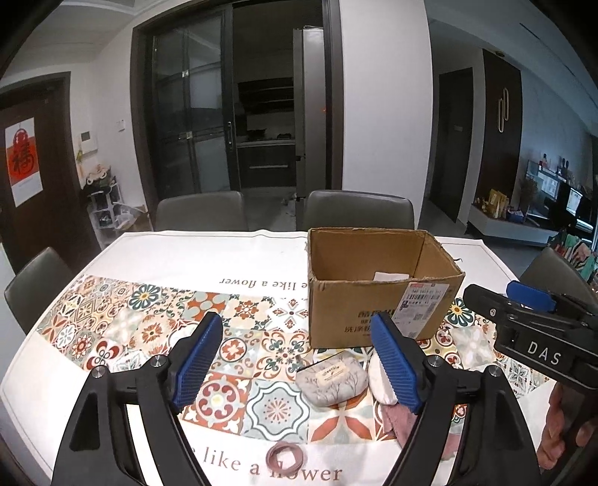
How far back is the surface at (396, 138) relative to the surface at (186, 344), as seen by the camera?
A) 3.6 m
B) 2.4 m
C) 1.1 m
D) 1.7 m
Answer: C) 1.1 m
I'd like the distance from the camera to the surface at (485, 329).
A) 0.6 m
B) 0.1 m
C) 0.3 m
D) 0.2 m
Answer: C) 0.3 m
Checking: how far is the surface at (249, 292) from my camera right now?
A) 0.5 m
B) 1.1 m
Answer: A) 0.5 m
